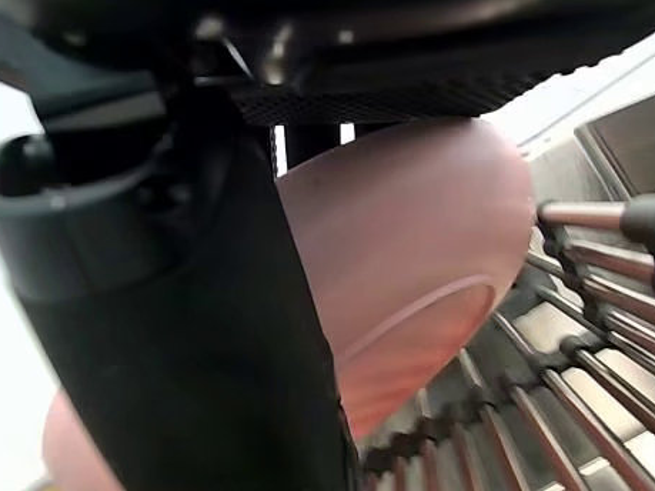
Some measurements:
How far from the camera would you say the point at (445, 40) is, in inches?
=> 2.0 inches from the camera.
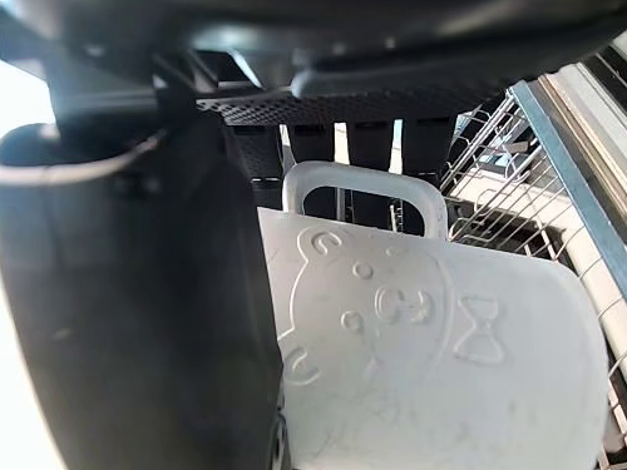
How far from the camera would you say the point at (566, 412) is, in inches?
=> 2.8 inches from the camera.
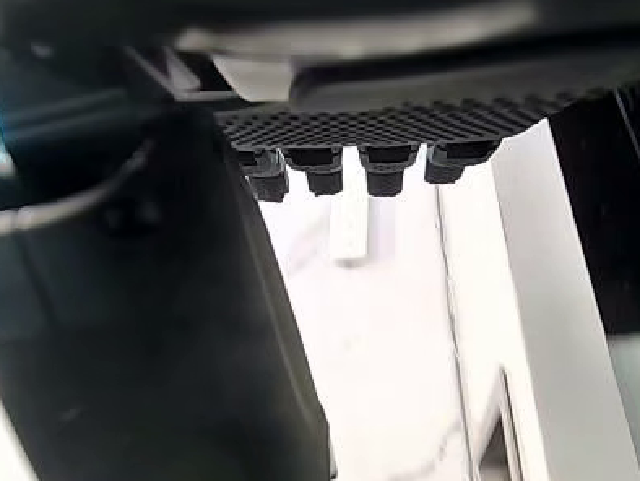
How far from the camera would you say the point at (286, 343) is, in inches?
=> 2.5 inches from the camera.
